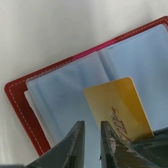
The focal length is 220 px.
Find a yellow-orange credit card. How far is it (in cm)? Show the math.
Location: (117, 108)
Opposite edges: (106, 82), (128, 140)
Size in pixels = √((128 - 106)² + (140 - 82)²) = 62 px
True size ≈ 4.2 cm
Depth = focal length · true size / size in pixels = 220 · 4.2 / 62 = 14.9 cm
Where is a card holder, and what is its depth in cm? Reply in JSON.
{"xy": [23, 102], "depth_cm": 15.9}
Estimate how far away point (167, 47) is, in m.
0.201
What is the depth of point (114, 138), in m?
0.108
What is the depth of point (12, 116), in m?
0.157
